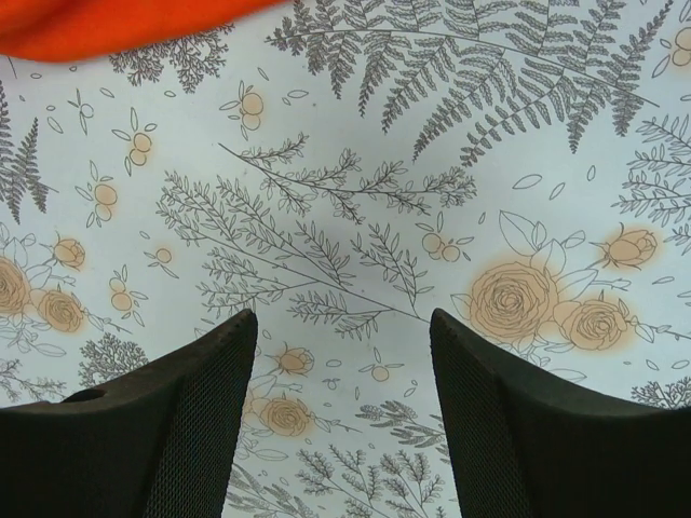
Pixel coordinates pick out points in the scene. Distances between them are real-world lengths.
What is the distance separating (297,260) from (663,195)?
166mm

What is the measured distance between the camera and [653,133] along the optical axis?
0.565ft

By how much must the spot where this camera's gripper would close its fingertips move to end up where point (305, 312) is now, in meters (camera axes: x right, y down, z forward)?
(-0.020, 0.006, 0.074)

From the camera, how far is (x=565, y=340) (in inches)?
8.08

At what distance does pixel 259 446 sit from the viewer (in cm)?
25.6

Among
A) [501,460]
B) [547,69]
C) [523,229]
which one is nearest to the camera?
[501,460]

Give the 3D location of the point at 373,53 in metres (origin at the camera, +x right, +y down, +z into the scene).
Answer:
(0.012, -0.090, 0.180)

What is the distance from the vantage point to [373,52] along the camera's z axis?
0.589ft

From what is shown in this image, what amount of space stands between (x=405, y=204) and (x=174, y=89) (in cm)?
12.1

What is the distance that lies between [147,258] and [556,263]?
0.207m

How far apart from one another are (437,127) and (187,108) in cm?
11.7

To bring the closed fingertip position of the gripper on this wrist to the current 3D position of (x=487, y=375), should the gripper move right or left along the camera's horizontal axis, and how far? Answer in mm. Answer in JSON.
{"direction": "right", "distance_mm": 31}

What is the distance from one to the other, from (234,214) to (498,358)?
0.503ft

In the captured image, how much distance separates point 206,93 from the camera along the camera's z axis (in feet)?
0.643

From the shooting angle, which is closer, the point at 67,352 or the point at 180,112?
the point at 180,112

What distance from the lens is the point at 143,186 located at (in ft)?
0.707

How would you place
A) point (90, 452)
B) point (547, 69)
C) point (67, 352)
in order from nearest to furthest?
point (90, 452) → point (547, 69) → point (67, 352)

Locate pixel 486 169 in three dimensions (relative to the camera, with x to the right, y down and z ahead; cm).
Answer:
(6.2, -4.1, 18.7)

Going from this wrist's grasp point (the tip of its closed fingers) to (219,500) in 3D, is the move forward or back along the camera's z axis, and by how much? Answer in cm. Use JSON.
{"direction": "back", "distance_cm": 4.1}

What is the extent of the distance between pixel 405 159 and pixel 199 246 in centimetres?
11.4

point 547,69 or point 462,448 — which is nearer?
point 462,448

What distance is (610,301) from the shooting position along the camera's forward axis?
0.196m

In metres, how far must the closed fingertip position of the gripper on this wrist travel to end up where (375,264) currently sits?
0.064

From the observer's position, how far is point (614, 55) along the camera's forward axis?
0.166 m

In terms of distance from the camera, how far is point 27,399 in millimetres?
276

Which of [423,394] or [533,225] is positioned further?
[423,394]

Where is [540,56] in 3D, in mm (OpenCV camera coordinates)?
(79, -84, 170)
